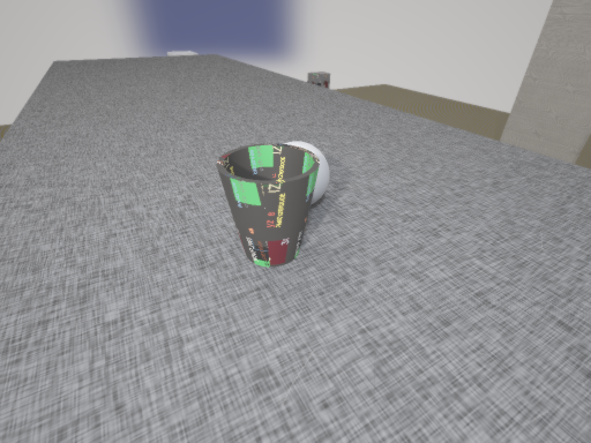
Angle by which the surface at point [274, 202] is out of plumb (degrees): 9
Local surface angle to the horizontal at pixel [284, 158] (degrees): 82
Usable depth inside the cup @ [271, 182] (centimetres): 7
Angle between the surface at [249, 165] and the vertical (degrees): 9
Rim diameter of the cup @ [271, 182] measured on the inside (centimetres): 5
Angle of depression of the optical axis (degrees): 33
